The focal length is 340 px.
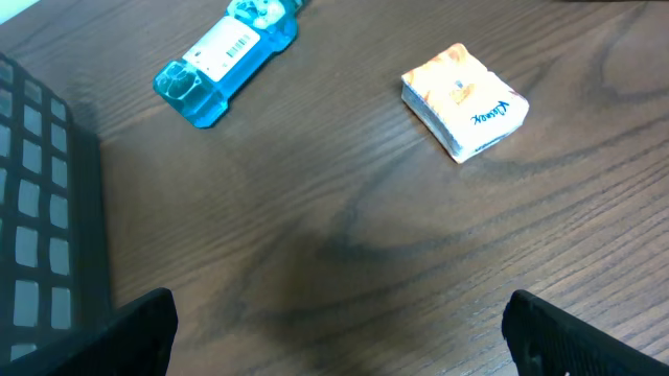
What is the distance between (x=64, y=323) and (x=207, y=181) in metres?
0.13

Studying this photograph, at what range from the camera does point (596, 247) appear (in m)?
0.19

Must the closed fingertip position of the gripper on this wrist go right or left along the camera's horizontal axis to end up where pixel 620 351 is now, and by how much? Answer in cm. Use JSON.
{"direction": "right", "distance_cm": 5.2}

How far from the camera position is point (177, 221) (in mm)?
271

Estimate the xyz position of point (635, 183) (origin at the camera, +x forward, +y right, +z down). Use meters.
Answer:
(0.201, 0.179, -0.003)

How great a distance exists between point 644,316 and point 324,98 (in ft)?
0.81

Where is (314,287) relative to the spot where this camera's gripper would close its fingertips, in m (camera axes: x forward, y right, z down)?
(0.129, -0.014, 0.032)

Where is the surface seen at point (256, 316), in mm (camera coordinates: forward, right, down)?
(226, -53, 86)

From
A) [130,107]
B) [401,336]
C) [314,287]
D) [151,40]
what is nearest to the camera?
[401,336]

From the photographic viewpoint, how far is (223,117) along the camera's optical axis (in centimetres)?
30.2

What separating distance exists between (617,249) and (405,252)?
0.390 ft

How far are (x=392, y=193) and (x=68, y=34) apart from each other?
464 millimetres

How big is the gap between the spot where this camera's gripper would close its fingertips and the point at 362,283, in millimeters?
127

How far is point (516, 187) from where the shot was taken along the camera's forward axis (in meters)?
0.22

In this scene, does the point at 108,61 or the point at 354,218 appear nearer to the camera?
the point at 354,218

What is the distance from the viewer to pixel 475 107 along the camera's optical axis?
21.3 centimetres

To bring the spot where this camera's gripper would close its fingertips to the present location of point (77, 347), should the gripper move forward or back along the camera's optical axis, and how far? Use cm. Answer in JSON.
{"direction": "back", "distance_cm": 3.2}

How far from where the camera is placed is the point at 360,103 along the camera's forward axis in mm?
273

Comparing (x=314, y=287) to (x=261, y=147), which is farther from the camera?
(x=261, y=147)

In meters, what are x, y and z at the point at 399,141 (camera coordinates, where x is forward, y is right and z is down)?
(0.251, 0.047, -0.035)

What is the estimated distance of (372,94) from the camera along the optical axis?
0.897ft

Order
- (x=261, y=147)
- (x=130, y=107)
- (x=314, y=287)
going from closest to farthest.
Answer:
(x=314, y=287) < (x=261, y=147) < (x=130, y=107)

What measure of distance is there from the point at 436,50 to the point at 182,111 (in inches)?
8.44

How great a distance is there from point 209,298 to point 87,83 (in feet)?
0.99

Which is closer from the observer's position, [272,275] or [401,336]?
[401,336]

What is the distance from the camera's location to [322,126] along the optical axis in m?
0.27

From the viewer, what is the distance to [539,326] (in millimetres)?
79
